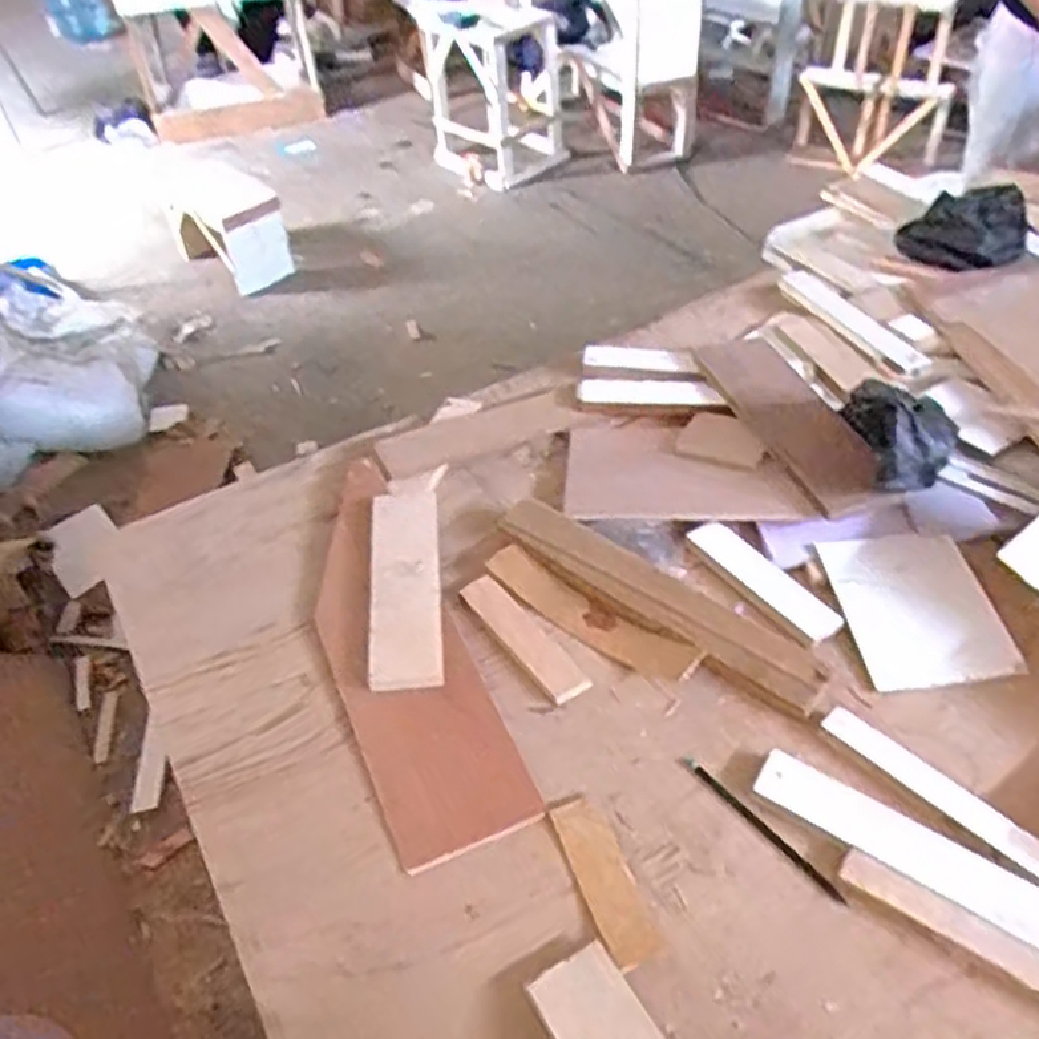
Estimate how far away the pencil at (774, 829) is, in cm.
79.4
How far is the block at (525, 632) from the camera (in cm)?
93.0
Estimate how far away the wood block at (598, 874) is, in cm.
76.4
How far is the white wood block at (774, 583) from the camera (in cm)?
97.0
